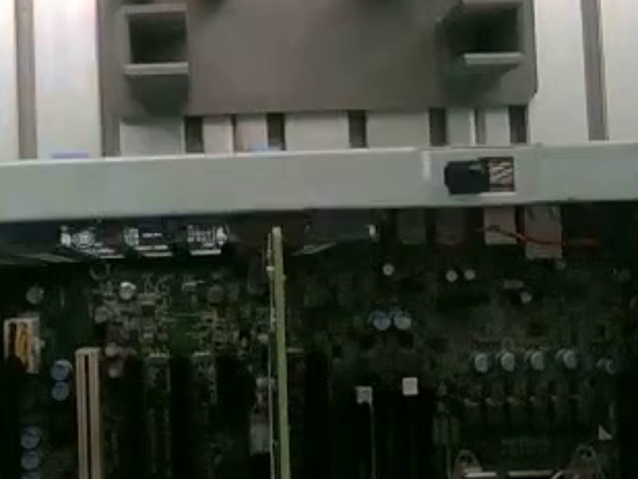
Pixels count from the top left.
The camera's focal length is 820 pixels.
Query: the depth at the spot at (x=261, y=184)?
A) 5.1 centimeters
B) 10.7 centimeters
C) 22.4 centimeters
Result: C) 22.4 centimeters
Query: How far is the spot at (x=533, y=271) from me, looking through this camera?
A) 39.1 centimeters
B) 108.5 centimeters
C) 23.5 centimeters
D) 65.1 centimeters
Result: A) 39.1 centimeters
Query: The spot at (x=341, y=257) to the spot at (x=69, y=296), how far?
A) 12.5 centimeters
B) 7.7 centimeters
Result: A) 12.5 centimeters
